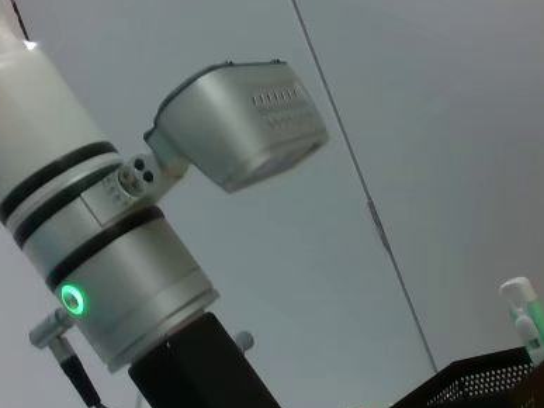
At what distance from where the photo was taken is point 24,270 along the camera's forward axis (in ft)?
3.205

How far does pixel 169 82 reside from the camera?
906 millimetres

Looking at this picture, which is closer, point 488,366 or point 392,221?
point 488,366

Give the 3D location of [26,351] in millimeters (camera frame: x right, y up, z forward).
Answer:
(-271, -163, 952)

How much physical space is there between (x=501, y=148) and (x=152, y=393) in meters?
0.388

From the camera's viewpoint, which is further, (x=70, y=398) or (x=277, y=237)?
(x=70, y=398)

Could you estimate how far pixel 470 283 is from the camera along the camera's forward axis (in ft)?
2.315

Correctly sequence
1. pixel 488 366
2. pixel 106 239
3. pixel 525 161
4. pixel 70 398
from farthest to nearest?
pixel 70 398, pixel 525 161, pixel 488 366, pixel 106 239

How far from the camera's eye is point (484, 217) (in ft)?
2.236

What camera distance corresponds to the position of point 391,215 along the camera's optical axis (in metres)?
0.745

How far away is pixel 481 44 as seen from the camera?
651 mm

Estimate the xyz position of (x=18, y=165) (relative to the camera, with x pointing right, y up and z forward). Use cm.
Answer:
(-10.9, 1.7, 37.3)

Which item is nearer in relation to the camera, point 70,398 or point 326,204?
point 326,204

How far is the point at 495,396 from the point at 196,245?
0.604m

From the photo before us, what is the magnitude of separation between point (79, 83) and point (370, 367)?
48.4 centimetres

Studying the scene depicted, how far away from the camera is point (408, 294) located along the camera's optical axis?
0.754 metres

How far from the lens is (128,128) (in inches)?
38.17

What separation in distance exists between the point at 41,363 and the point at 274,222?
0.324m

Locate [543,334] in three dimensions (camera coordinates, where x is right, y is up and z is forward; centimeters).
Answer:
(12.8, -6.2, 39.9)

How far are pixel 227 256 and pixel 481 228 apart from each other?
0.312m

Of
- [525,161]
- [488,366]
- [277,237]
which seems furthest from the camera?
[277,237]

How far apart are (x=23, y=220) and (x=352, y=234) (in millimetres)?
446

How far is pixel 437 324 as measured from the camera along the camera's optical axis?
0.738m
